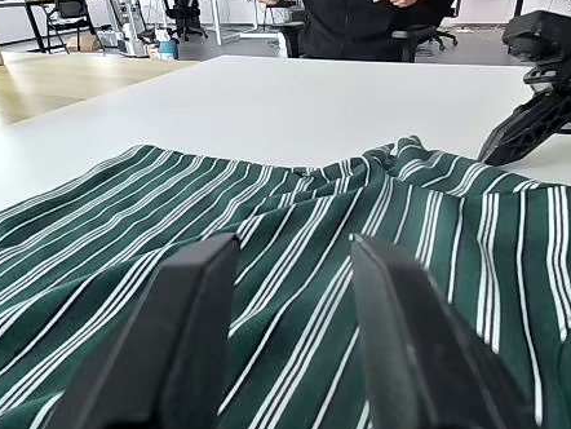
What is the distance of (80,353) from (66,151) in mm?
279

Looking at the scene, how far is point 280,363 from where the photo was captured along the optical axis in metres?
0.169

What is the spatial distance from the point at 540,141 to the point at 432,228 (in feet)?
0.494

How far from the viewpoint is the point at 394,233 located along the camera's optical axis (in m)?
0.243

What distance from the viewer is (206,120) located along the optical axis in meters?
0.460

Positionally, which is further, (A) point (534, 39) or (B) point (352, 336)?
(A) point (534, 39)

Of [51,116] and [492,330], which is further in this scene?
[51,116]

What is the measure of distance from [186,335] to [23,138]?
46.6 cm

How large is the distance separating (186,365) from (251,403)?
10.8 cm

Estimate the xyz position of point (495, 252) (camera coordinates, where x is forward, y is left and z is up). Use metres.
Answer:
(0.219, -0.116, -0.021)

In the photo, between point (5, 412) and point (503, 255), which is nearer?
point (5, 412)

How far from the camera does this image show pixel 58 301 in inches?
7.82

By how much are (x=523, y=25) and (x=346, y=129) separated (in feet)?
0.580

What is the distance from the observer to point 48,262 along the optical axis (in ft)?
0.789

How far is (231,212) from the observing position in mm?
282

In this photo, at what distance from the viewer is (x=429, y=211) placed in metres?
0.253

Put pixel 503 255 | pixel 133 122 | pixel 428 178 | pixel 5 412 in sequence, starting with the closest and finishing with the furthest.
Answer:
pixel 5 412 < pixel 503 255 < pixel 428 178 < pixel 133 122

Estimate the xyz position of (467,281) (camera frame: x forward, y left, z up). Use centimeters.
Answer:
(20.1, -9.2, -3.4)

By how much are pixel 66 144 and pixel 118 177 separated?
4.74 inches

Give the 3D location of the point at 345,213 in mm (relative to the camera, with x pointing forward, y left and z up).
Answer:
(262, -40, 0)

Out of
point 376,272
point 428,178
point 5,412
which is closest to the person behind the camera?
point 376,272

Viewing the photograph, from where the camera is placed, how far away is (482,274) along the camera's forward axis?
20.4 centimetres

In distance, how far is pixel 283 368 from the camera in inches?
6.59
